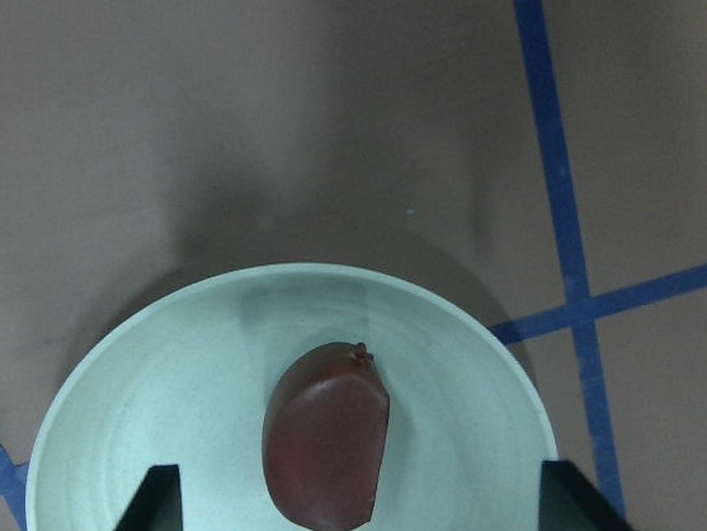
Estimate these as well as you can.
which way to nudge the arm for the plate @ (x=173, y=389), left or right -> Left
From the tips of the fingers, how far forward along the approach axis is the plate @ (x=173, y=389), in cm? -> 6.8 cm
